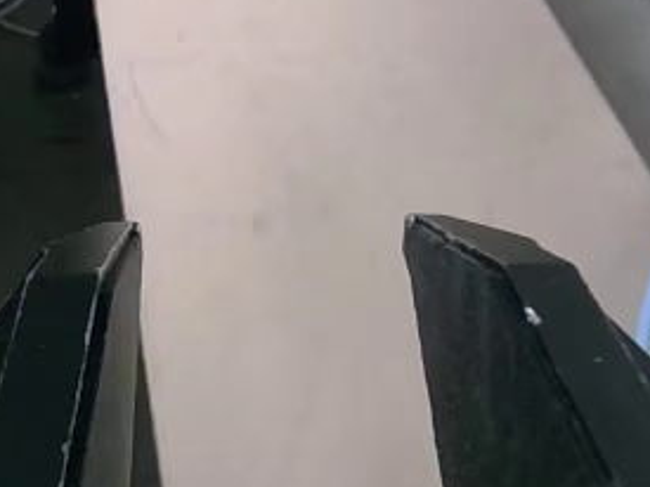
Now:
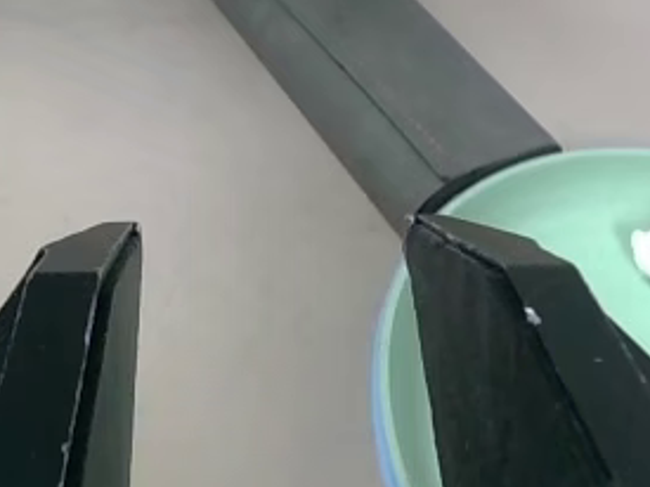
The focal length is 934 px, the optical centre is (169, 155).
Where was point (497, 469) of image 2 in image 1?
on the gripper
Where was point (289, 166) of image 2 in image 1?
[530, 74]
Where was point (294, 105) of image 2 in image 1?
[543, 0]
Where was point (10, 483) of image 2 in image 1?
on the gripper
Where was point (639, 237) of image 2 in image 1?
out of view
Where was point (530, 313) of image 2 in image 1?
on the gripper
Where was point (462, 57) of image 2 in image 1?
out of view
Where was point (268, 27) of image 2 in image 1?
out of view
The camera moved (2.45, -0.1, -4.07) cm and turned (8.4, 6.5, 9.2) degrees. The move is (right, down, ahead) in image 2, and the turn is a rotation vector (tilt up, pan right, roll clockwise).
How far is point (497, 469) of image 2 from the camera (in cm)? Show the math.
Match in image 1: it moves with the camera, so can't triangulate
Depth by eye ~ 7.5 cm
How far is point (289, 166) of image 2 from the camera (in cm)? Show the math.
Match in image 1: (530, 74)
Lens distortion: small
With the camera's turn undone = (530, 74) rotated by (-8.4, -6.5, -9.2) degrees = (405, 165)
Shift in x = 405 - 289 = 116 px
Pixels from centre = 405 - 169 = 236 px
Depth = (focal length * move right - pixels from centre * move ahead) / shift = (934 * 2.45 - 236 * (-4.07)) / 116 = (2288.3 - (-960.52)) / 116 = 3248.82 / 116 = 28.0 cm
